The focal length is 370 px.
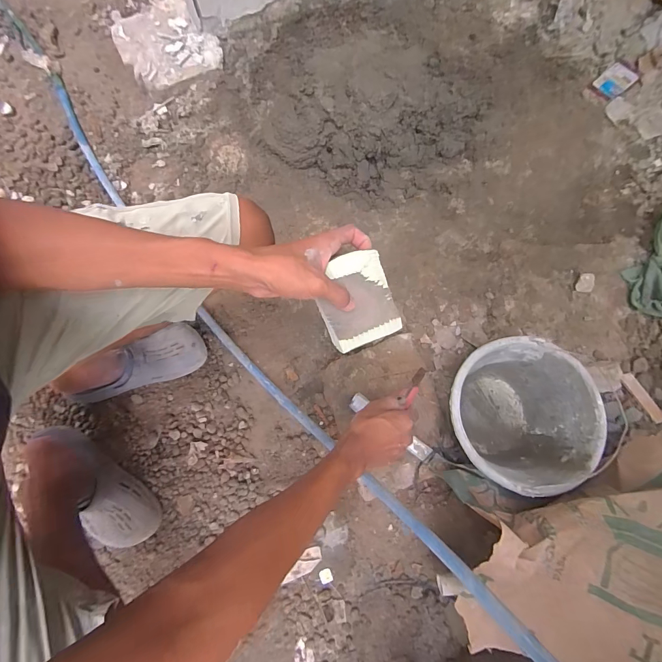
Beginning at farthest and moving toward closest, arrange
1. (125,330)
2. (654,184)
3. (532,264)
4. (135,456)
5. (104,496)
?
(654,184)
(532,264)
(135,456)
(104,496)
(125,330)

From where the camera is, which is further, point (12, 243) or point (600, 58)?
point (600, 58)

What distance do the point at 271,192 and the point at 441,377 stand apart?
56.1 centimetres

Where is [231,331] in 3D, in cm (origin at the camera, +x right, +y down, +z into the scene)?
(-21.8, 0.1, 81.4)

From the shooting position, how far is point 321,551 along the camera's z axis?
0.74 m

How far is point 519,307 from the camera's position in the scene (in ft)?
2.72

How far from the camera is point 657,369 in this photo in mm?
818

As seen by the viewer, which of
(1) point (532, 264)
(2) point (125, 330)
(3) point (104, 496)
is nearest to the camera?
(2) point (125, 330)

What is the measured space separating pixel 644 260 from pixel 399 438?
0.79 m

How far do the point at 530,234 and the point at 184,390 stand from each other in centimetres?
88.4

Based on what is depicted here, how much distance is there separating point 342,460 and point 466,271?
0.55 metres

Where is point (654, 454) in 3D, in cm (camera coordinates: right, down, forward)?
(55.5, 21.1, 63.7)

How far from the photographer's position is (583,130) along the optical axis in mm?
968

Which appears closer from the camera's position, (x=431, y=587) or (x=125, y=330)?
(x=125, y=330)

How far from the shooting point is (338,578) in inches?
29.19

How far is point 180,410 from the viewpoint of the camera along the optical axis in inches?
30.95

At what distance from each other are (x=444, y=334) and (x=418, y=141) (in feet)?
1.55

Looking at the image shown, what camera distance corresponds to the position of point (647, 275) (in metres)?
0.83

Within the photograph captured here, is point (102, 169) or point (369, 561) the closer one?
point (369, 561)

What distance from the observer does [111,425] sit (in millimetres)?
776

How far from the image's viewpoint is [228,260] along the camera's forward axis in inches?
14.39

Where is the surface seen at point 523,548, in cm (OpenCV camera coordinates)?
(24.8, 28.0, 47.8)

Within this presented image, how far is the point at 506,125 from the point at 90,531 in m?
1.31
